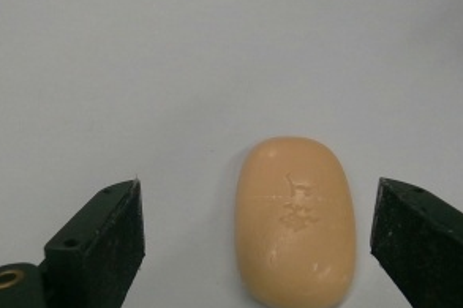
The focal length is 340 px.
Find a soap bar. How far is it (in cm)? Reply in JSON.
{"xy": [293, 209], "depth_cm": 16.0}
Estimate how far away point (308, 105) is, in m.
0.22
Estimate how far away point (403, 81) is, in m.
0.23
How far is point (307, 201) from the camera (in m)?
0.16
